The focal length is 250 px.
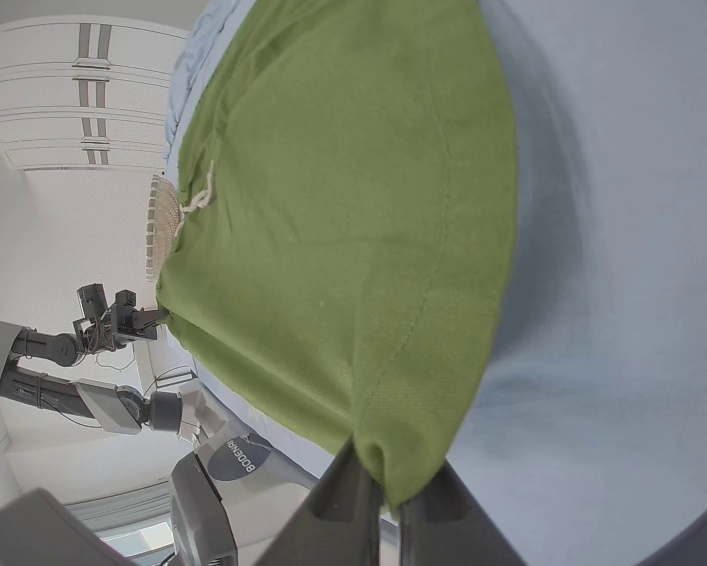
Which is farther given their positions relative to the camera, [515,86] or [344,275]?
[344,275]

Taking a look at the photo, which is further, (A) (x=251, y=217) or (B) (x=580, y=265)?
(A) (x=251, y=217)

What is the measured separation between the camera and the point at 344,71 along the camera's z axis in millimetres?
109

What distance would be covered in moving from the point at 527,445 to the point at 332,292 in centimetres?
10.4

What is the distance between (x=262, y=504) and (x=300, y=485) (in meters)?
0.04

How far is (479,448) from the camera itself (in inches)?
3.06

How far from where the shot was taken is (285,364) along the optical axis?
13.4cm

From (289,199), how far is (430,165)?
0.294ft

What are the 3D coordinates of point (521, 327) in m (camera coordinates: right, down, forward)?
(0.053, 0.014, 0.069)

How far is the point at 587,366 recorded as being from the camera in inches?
2.10

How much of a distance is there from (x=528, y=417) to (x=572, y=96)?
0.351ft

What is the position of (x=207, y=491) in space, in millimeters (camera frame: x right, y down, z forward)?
(-146, 194, 179)

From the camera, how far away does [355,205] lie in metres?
0.11

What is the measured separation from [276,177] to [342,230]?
75 mm

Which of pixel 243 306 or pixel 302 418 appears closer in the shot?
pixel 302 418

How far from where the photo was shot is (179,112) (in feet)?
2.63

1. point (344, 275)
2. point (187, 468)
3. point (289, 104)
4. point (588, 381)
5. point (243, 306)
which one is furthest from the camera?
point (187, 468)

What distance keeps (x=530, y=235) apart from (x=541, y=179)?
0.02 meters

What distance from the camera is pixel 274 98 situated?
15.2 centimetres

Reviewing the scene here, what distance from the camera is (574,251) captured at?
56mm

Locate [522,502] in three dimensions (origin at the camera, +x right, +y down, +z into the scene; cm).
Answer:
(6.3, 8.5, 6.3)

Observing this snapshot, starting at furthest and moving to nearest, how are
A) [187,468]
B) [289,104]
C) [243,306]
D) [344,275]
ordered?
[187,468]
[243,306]
[289,104]
[344,275]

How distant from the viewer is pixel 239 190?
0.640 feet
